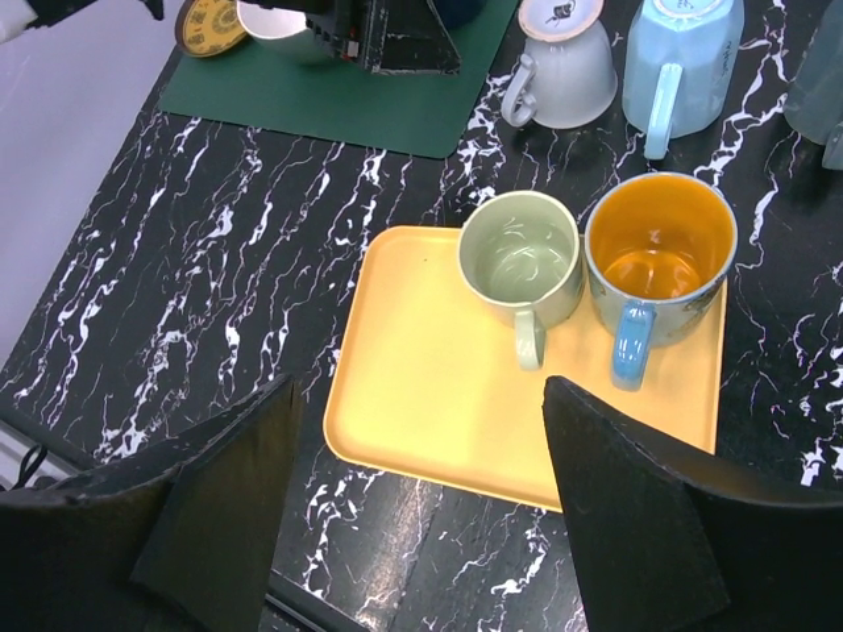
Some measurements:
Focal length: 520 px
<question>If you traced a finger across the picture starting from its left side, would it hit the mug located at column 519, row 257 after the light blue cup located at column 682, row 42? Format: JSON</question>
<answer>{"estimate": "no"}</answer>
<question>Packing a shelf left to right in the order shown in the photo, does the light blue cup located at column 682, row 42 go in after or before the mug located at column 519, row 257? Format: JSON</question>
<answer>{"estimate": "after"}</answer>
